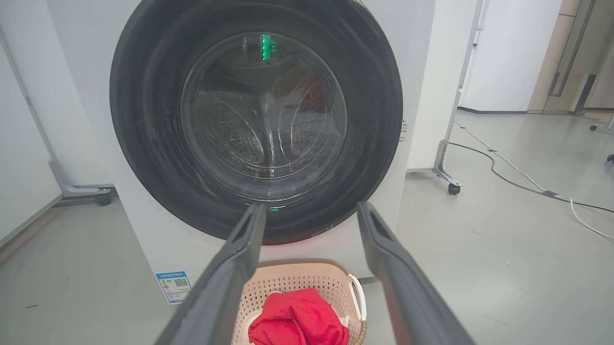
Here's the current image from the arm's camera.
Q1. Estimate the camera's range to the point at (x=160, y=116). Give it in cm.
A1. around 35.7 cm

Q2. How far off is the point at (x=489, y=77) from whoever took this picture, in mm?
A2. around 2504 mm

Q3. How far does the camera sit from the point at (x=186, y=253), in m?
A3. around 0.470 m

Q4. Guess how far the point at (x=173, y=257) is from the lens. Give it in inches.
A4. around 18.5 in

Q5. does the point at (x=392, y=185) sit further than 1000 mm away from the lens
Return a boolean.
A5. false

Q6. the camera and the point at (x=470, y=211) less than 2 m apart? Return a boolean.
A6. true

